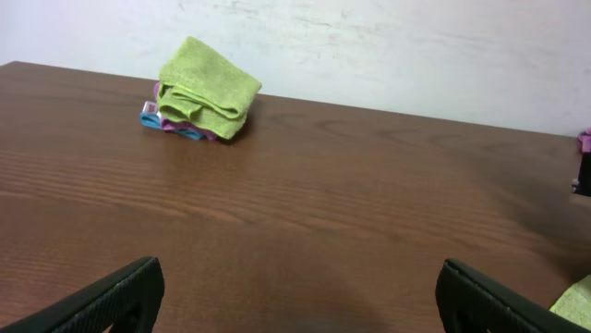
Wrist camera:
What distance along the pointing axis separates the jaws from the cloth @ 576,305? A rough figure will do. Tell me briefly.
Roughly 0.13 m ahead of the tips.
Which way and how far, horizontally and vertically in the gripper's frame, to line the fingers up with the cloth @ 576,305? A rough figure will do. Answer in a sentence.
Shift 0.27 m to the right and 0.18 m down.
